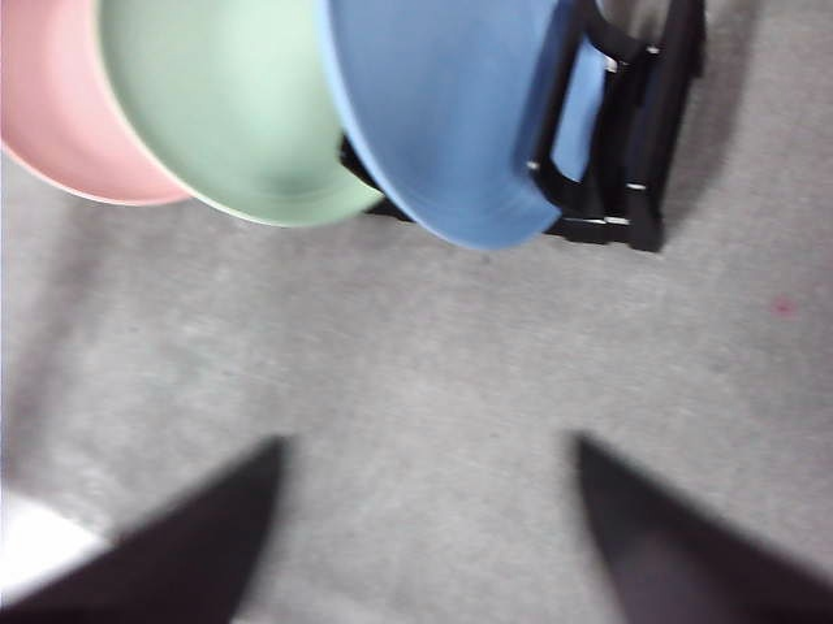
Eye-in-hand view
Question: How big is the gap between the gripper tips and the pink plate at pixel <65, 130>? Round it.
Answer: About 43 centimeters.

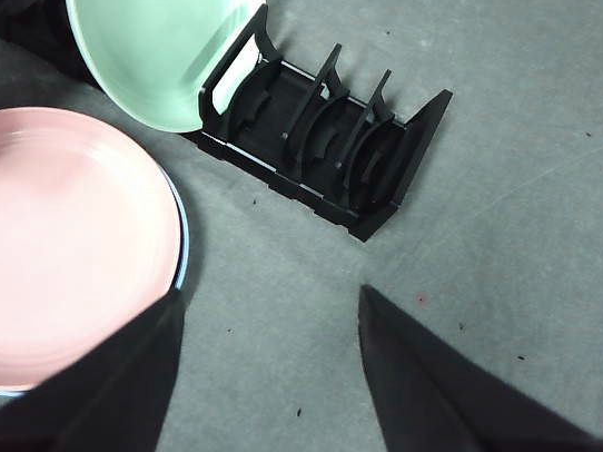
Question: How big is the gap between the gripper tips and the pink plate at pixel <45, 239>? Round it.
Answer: About 31 centimeters.

